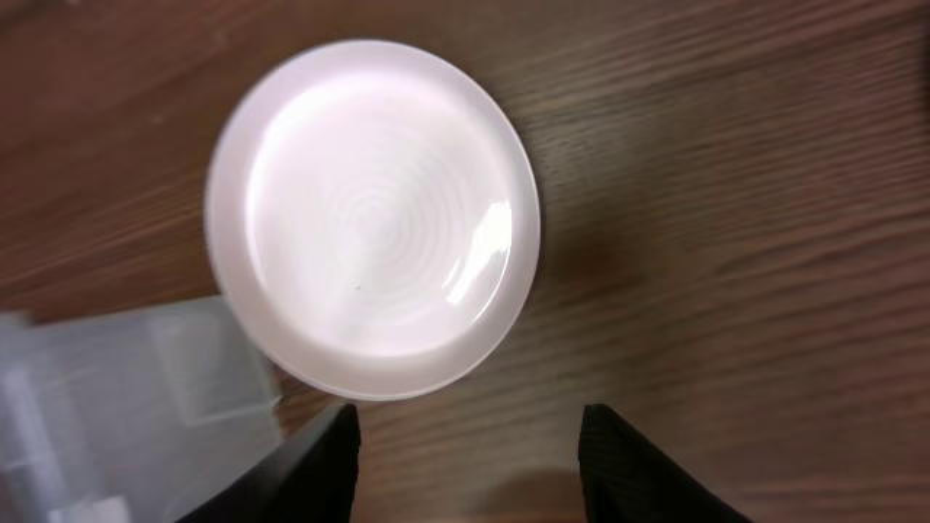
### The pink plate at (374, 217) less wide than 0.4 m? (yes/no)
yes

